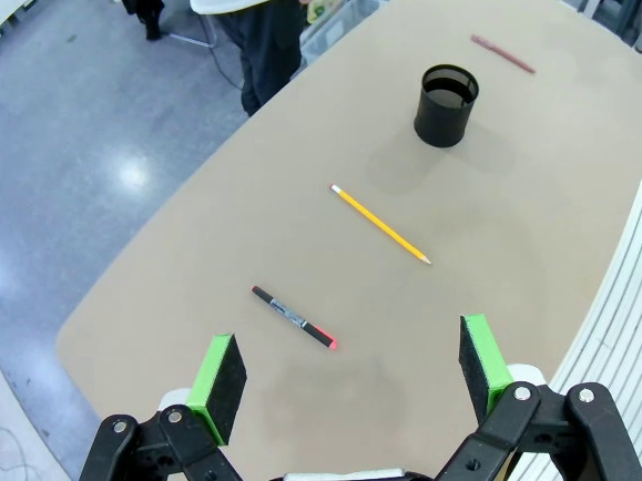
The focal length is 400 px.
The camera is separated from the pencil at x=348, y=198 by 0.576 m.
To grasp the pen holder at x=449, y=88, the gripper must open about 0.074 m.
